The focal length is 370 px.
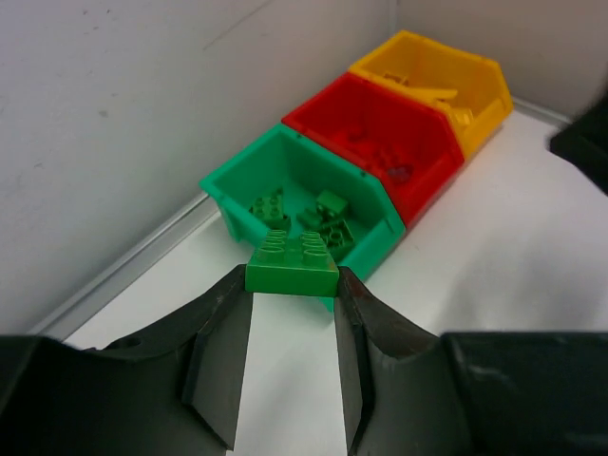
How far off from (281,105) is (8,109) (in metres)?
0.332

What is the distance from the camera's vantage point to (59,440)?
0.041m

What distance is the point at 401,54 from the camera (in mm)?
502

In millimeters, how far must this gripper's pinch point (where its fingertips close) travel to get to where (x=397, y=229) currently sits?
242

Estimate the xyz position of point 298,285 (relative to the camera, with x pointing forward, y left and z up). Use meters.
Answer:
(0.126, 0.003, -0.018)

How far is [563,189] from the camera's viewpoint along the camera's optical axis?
428 millimetres

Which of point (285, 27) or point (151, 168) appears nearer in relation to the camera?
point (151, 168)

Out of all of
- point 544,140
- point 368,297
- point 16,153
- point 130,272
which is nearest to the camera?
point 368,297

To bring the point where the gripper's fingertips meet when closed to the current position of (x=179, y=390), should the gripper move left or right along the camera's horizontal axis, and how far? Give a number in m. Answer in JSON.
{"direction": "left", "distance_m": 0.018}

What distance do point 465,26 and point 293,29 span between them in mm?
274

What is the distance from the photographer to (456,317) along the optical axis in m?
0.355

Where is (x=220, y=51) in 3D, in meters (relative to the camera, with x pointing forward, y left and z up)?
(0.427, 0.099, 0.210)

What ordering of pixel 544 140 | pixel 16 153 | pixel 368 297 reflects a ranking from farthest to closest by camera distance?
pixel 544 140
pixel 16 153
pixel 368 297

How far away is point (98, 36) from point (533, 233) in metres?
0.471

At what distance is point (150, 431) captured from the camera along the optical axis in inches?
2.42

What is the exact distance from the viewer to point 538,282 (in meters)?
0.367

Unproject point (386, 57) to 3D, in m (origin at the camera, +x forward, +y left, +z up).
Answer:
(0.492, -0.106, 0.234)

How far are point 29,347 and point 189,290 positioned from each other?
0.375 m

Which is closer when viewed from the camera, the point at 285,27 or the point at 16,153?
the point at 16,153

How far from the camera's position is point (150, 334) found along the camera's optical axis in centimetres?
8.0

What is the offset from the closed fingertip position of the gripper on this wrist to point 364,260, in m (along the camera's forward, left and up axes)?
(0.206, -0.061, -0.010)

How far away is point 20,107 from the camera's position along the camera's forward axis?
310mm

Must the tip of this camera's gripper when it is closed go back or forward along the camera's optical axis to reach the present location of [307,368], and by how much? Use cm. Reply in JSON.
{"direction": "forward", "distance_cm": 19.0}

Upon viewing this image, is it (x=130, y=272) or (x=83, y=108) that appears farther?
(x=130, y=272)

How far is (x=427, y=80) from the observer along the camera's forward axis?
1.658 feet

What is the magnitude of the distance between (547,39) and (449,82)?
15.3 centimetres
